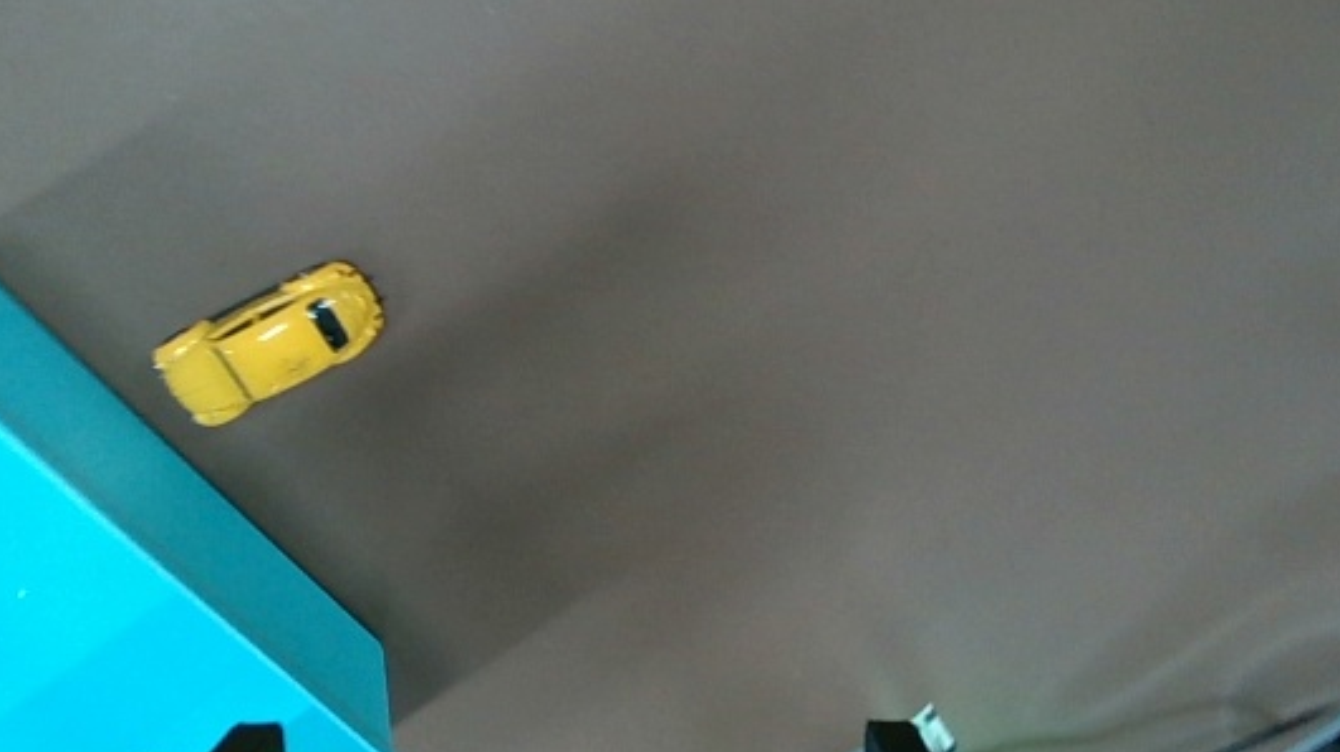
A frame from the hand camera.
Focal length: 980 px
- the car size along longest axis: 0.106 metres
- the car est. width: 0.045 metres
